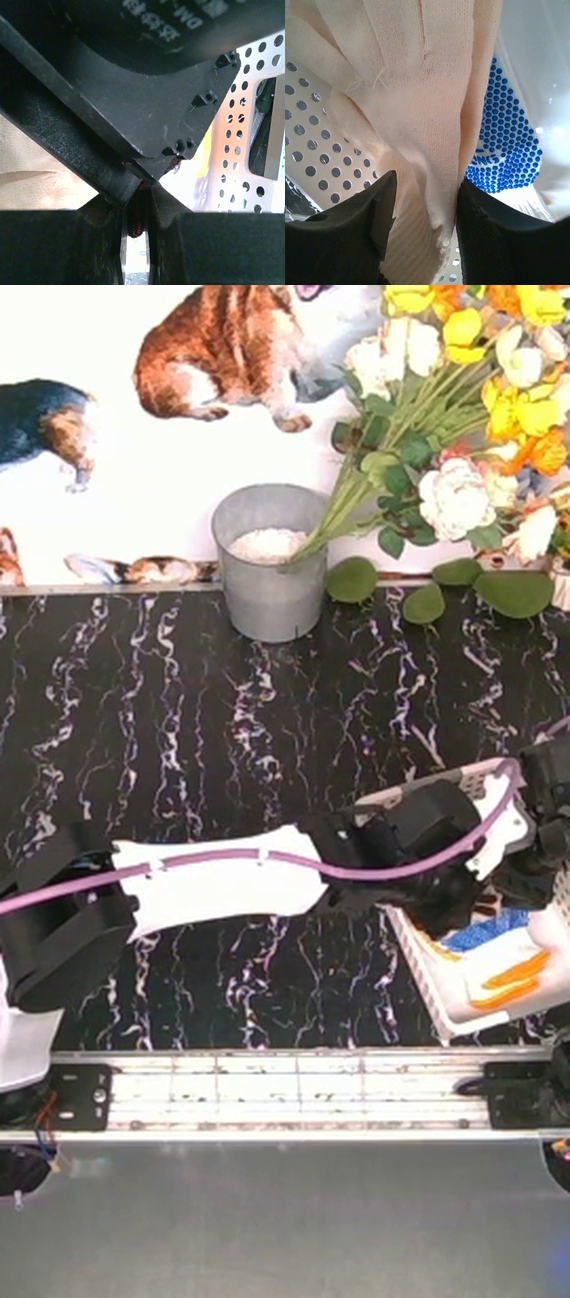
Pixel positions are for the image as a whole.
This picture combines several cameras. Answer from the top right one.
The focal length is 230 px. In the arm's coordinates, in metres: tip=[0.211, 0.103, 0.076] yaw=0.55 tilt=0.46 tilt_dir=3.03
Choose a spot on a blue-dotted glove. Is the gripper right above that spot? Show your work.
Blue-dotted glove: at (504, 142)
Where the gripper would land: (424, 175)
Gap right in the picture ~ 0.044 m
Gap up in the picture ~ 0.021 m
Picture right, in the arm's axes = (cos(yaw), sin(yaw)) = (cos(0.55), sin(0.55)) = (0.853, 0.523)
Picture up, in the arm's axes = (-sin(yaw), cos(yaw)) = (-0.523, 0.853)
Move = gap right * picture right + gap up * picture up = 0.044 * (0.853, 0.523) + 0.021 * (-0.523, 0.853) = (0.027, 0.041) m
New position = tip + move = (0.211, 0.103) + (0.027, 0.041) = (0.238, 0.144) m
Distance to move = sqrt(0.027**2 + 0.041**2) = 0.049 m
Lined up (within 0.02 m)? 0.049 >= 0.02, so no
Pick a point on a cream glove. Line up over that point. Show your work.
Cream glove: at (416, 101)
Where the gripper would land: (424, 175)
Gap right in the picture ~ -0.002 m
Gap up in the picture ~ 0.052 m
Picture right, in the arm's axes = (cos(yaw), sin(yaw)) = (cos(0.55), sin(0.55)) = (0.853, 0.523)
Picture up, in the arm's axes = (-sin(yaw), cos(yaw)) = (-0.523, 0.853)
Move = gap right * picture right + gap up * picture up = -0.002 * (0.853, 0.523) + 0.052 * (-0.523, 0.853) = (-0.029, 0.043) m
New position = tip + move = (0.211, 0.103) + (-0.029, 0.043) = (0.182, 0.146) m
Distance to move = sqrt((-0.029)**2 + 0.043**2) = 0.052 m
Lined up already (within 0.02 m)? 0.052 >= 0.02, so no
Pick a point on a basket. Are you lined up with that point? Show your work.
Basket: at (285, 118)
Where the gripper would land: (424, 175)
Gap right in the picture ~ -0.115 m
Gap up in the picture ~ 0.018 m
Picture right, in the arm's axes = (cos(yaw), sin(yaw)) = (cos(0.55), sin(0.55)) = (0.853, 0.523)
Picture up, in the arm's axes = (-sin(yaw), cos(yaw)) = (-0.523, 0.853)
Move = gap right * picture right + gap up * picture up = -0.115 * (0.853, 0.523) + 0.018 * (-0.523, 0.853) = (-0.108, -0.045) m
New position = tip + move = (0.211, 0.103) + (-0.108, -0.045) = (0.103, 0.058) m
Distance to move = sqrt((-0.108)**2 + (-0.045)**2) = 0.117 m
Lined up (within 0.02 m)? 0.117 >= 0.02, so no
